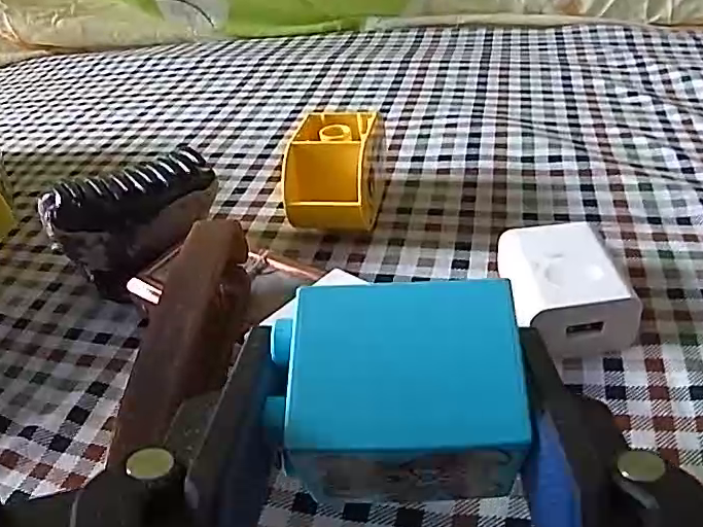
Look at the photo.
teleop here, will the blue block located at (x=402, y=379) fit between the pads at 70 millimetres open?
yes
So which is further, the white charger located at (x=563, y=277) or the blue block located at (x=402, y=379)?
The white charger is further away.
